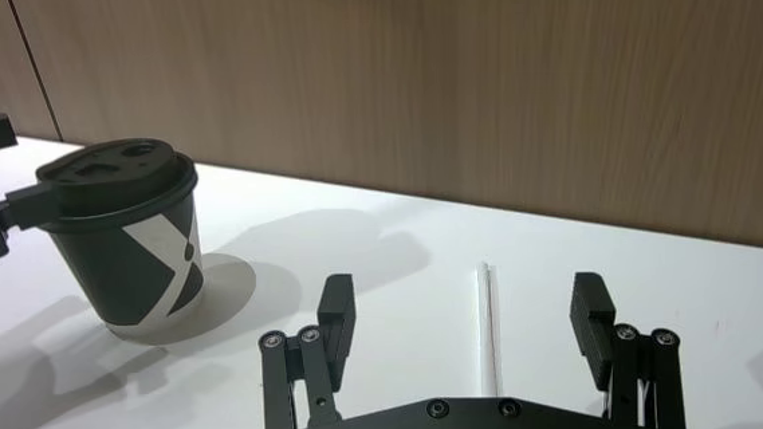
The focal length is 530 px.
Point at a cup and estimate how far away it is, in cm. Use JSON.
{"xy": [125, 232], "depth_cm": 28.5}
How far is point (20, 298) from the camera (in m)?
0.366
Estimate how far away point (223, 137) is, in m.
0.529
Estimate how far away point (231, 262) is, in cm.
40.0
